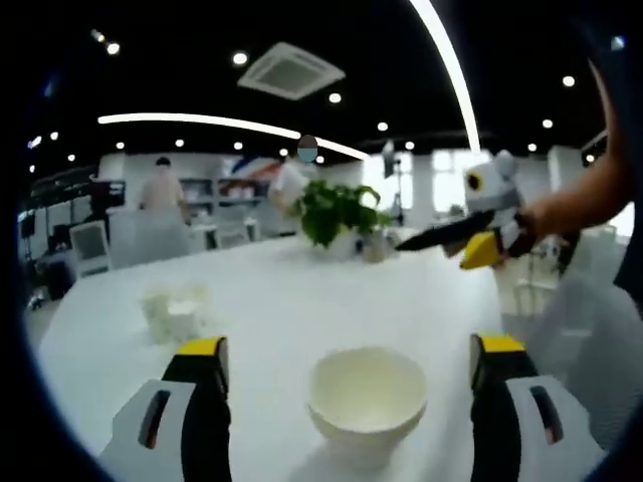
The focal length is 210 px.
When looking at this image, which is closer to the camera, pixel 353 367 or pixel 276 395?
pixel 353 367

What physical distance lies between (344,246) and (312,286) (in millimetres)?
294

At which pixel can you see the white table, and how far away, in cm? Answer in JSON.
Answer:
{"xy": [301, 291], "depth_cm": 49.6}

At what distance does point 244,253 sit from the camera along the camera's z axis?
916 mm

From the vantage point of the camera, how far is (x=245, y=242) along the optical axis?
2.781 meters

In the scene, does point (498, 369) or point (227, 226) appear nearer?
point (498, 369)

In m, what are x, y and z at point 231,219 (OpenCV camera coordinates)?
(-1.593, -0.395, 2.752)

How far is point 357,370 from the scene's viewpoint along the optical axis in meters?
0.118

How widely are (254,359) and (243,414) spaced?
97mm

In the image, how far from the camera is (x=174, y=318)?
190 millimetres

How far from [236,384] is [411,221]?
220.78 inches

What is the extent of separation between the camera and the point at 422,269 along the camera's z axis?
2.147ft

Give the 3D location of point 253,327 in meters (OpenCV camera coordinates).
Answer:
(-0.154, 0.139, 0.328)

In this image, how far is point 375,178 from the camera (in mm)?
5758

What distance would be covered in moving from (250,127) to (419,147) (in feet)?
13.651

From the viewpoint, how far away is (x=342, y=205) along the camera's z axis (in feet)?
2.317

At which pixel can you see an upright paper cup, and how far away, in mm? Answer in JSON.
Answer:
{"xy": [367, 400], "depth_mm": 93}

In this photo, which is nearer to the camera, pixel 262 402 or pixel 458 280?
pixel 262 402

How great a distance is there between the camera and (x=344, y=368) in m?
0.120

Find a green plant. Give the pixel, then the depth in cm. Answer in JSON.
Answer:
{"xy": [338, 213], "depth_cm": 71.6}
